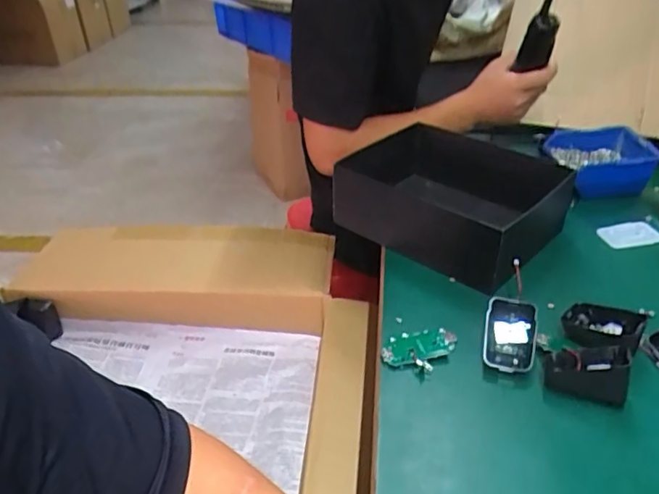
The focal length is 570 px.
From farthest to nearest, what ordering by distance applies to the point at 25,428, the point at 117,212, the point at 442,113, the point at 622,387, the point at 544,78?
the point at 117,212 > the point at 442,113 > the point at 544,78 > the point at 622,387 > the point at 25,428

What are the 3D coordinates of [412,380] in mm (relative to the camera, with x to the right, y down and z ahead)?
(76, 123, 518)

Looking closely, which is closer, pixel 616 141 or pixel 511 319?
pixel 511 319

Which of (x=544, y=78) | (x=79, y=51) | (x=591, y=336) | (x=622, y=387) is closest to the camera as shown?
(x=622, y=387)

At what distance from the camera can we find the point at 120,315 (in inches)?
34.15

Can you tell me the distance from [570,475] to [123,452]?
1.084 ft

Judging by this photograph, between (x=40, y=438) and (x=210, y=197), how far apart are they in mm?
1609

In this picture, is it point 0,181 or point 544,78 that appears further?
point 0,181

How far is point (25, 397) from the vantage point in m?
0.271

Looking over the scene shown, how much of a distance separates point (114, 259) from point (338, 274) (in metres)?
0.410

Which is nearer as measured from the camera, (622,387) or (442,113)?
(622,387)

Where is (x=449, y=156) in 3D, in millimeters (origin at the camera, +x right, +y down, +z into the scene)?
(156, -117, 733)

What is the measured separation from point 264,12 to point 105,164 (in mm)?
917

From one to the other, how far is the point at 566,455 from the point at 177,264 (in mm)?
599

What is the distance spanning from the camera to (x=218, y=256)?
2.812ft

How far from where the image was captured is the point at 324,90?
28.89 inches

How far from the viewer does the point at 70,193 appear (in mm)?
1832

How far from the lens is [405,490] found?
43.2 centimetres

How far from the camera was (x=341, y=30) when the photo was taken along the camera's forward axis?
2.086 feet

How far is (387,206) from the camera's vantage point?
630 mm

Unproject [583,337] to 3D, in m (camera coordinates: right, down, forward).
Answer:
(0.237, 0.085, 0.526)

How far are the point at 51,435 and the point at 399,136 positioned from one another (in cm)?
57.3

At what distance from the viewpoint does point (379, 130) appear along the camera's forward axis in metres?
0.786
